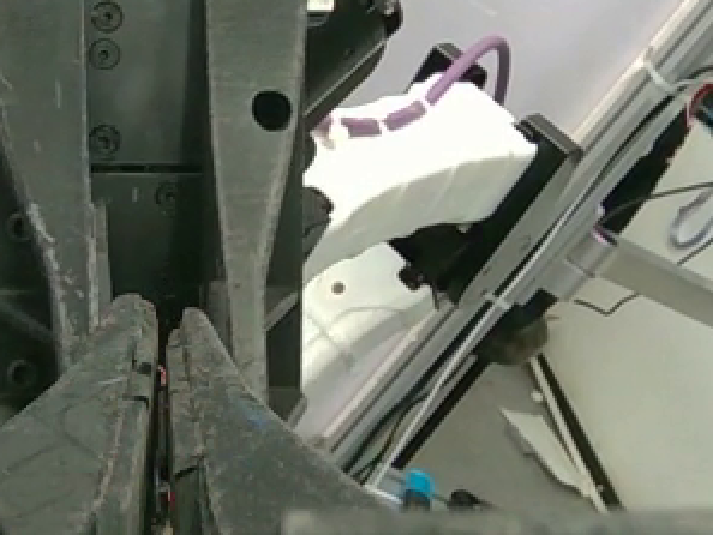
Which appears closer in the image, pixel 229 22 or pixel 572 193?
pixel 229 22

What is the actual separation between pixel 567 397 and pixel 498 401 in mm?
249

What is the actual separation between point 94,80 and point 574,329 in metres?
3.55

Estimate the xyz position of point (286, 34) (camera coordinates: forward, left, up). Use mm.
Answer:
(201, 14, 46)

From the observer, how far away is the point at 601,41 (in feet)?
2.58

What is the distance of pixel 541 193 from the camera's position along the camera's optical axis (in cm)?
55.7

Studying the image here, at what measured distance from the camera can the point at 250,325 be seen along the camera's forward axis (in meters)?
0.17

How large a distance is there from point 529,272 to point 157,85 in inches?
25.69

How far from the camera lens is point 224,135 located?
189 millimetres

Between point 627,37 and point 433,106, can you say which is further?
point 627,37

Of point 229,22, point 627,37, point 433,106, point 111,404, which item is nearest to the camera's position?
point 111,404

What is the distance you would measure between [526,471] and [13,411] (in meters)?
3.08

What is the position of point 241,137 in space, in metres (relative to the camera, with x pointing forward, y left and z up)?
(0.190, 0.022, 0.024)

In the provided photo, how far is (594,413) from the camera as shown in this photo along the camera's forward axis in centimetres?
342.6

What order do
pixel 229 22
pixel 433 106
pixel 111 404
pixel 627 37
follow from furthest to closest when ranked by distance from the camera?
1. pixel 627 37
2. pixel 433 106
3. pixel 229 22
4. pixel 111 404

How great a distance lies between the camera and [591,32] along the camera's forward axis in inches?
30.75

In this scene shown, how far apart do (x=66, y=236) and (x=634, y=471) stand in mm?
3172

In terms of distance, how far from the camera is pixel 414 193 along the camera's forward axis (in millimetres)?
470

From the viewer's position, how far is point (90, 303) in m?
0.17

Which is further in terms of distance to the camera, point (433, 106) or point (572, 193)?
point (572, 193)

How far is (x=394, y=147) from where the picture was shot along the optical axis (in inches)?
18.14

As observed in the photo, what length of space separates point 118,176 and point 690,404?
3.08 meters

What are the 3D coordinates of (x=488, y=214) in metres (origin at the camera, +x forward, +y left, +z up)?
(0.561, -0.066, 0.028)
